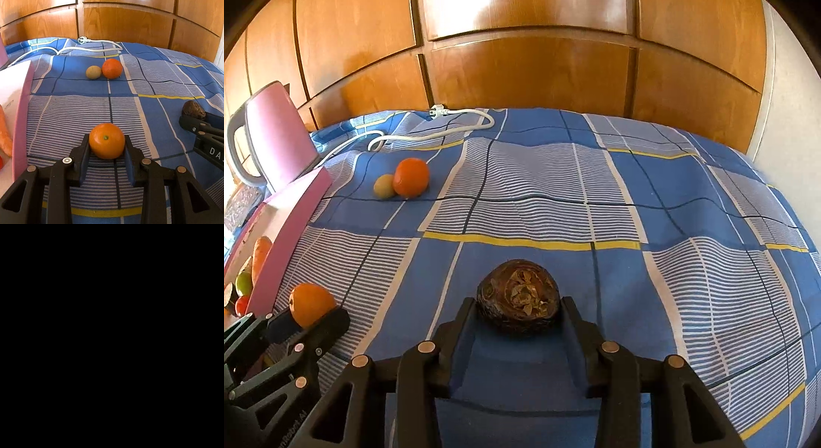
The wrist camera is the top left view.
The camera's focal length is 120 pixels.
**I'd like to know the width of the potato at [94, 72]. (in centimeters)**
2.9 cm.

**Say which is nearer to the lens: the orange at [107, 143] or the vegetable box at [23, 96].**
The orange.

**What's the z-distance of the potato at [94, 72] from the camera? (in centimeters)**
20.3 cm.

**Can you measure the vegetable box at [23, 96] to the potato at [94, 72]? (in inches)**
4.9 in.

